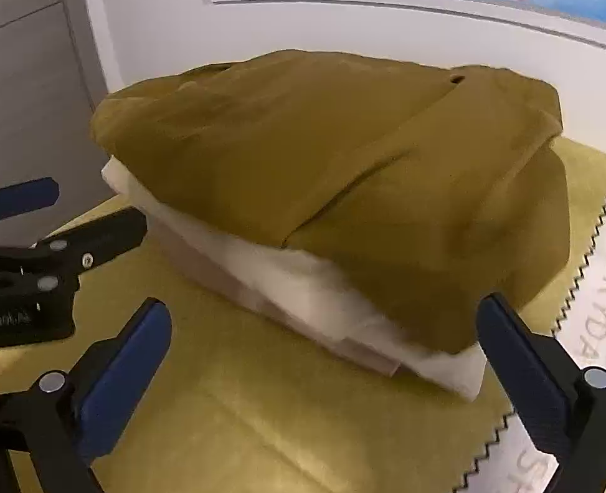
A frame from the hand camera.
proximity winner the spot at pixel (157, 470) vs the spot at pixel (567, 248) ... The spot at pixel (567, 248).
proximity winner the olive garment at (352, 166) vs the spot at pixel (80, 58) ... The olive garment at (352, 166).
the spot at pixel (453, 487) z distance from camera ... 5.6 inches.
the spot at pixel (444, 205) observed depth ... 6.1 inches.
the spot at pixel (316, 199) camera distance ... 6.2 inches.
